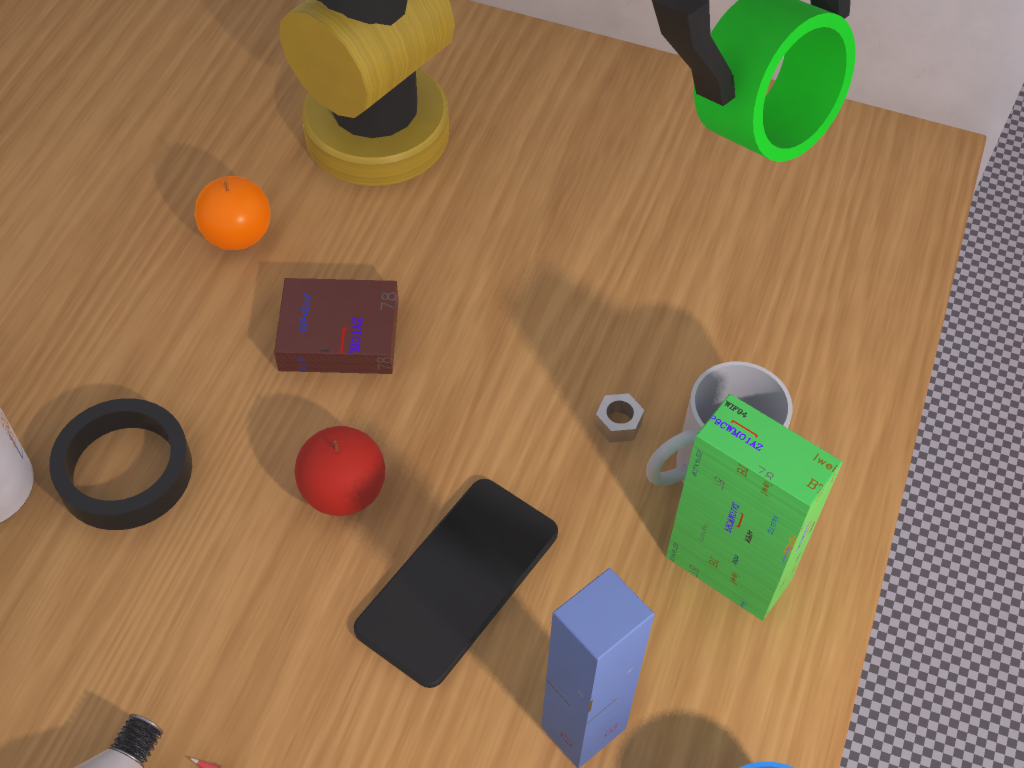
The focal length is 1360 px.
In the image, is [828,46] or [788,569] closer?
[828,46]

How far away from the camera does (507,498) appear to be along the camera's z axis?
39.30 inches

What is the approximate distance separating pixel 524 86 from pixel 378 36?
217 mm

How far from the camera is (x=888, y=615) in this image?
1984 millimetres

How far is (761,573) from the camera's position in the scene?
910 millimetres

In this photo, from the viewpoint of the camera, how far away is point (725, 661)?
3.083 feet

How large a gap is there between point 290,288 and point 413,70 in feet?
0.676

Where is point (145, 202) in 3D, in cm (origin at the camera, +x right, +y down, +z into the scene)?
(-31.2, -15.5, 116.1)

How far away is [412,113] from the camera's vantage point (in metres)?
1.165

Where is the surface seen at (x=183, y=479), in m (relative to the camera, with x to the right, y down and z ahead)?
(-0.241, 0.070, 0.998)

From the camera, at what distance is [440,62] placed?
1260 millimetres

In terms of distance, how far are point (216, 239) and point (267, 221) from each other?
0.044m

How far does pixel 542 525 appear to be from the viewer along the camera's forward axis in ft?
3.237

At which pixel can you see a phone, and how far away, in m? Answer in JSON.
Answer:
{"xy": [455, 582], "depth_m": 0.960}

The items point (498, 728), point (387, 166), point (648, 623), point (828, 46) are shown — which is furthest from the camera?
point (387, 166)

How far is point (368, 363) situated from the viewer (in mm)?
1055

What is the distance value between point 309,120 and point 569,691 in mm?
580

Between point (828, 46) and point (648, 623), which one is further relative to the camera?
point (828, 46)
